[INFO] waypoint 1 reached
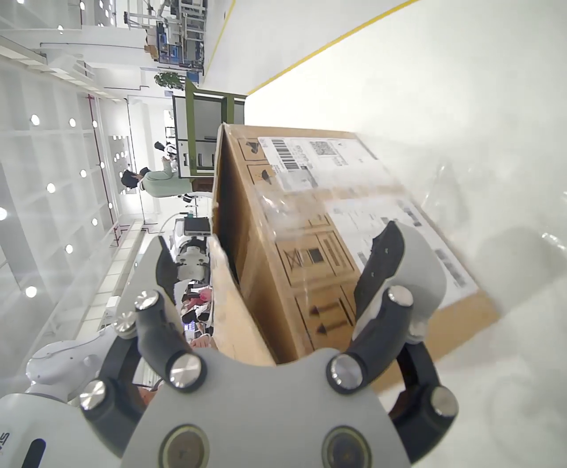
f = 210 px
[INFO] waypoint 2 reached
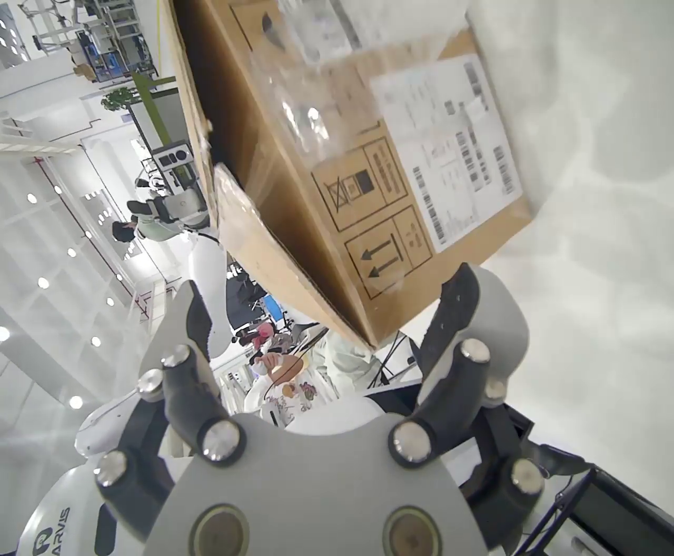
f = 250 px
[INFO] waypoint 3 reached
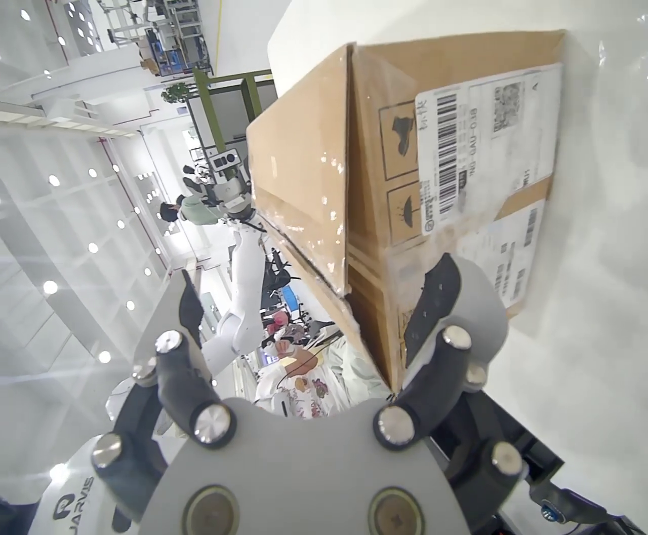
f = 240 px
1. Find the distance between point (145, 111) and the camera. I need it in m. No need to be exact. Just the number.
5.5
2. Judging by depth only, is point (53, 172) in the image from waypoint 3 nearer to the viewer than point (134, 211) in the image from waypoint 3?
Yes.
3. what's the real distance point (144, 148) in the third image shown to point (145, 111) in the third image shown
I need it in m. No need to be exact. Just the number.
0.9
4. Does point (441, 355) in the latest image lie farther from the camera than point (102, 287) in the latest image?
No.
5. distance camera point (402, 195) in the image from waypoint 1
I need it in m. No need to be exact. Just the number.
0.2
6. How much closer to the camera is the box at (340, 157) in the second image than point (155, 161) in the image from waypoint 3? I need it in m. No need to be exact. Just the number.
5.7
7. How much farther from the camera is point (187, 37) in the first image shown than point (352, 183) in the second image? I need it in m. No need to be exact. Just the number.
4.4
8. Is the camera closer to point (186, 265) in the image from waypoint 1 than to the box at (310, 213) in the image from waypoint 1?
No.
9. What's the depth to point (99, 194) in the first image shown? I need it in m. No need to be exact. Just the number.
5.7
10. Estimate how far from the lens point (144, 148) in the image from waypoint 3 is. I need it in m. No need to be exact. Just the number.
5.8
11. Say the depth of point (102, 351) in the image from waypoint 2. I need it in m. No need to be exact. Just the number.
4.8
